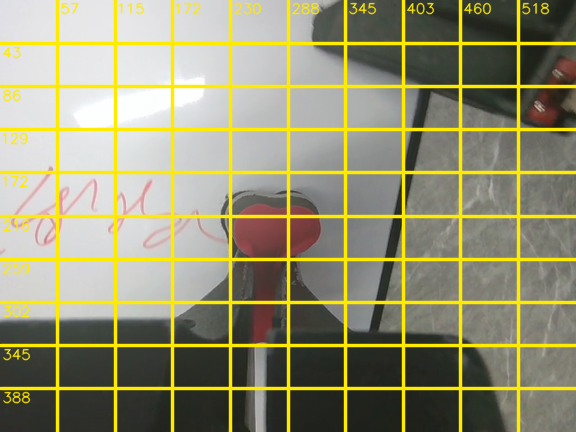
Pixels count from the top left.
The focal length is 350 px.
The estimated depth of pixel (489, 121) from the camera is 36.2 cm.
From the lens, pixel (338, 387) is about 3.1 cm away.
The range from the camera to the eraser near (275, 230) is 13.5 cm.
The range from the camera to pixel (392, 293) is 33.4 cm.
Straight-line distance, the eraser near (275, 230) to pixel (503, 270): 32.4 cm.
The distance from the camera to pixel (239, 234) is 13.4 cm.
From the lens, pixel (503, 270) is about 36.1 cm away.
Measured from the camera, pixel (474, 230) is 35.5 cm away.
